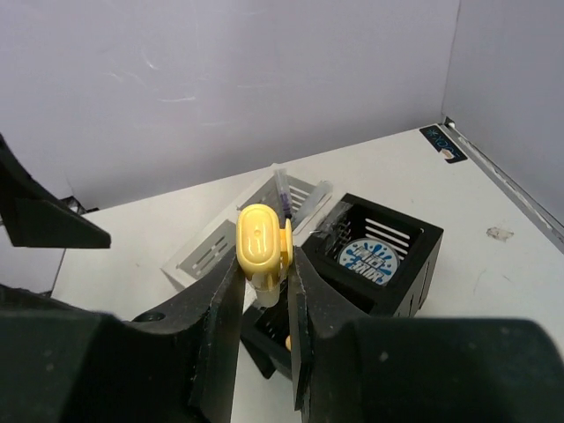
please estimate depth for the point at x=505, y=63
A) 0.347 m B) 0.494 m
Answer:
B) 0.494 m
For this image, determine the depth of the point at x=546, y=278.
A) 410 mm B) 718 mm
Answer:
A) 410 mm
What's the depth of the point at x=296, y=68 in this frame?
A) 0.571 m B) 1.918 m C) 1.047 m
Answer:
A) 0.571 m
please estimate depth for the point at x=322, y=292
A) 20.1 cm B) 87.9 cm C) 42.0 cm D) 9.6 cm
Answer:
D) 9.6 cm
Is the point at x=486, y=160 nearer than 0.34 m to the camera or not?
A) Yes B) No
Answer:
B) No
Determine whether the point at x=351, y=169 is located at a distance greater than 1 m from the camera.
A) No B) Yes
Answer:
A) No
